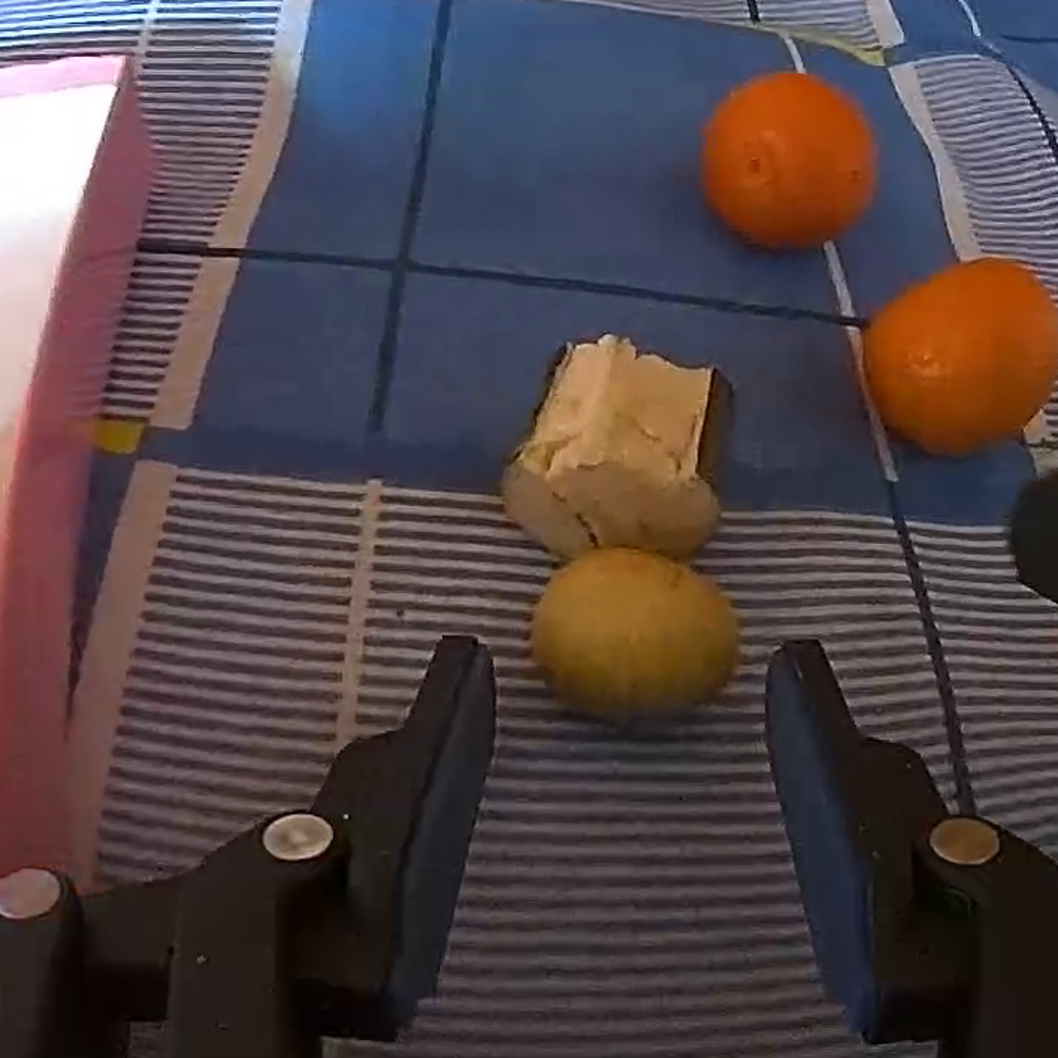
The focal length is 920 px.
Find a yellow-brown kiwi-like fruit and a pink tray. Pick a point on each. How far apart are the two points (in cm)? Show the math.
Yellow-brown kiwi-like fruit: pixel (635, 629), depth ≈ 11.9 cm
Pink tray: pixel (67, 338), depth ≈ 12.2 cm
Offset in the image plane ≈ 9.6 cm
Depth offset = 12.2 - 11.9 = 0.3 cm
Distance = √(offset in the image plane² + depth offset²) = √(9.6² + 0.3²) = 9.6 cm
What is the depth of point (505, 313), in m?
0.176
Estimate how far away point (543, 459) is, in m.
0.131
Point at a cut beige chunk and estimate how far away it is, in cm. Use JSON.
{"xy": [620, 461], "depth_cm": 12.8}
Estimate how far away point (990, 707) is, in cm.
14.0
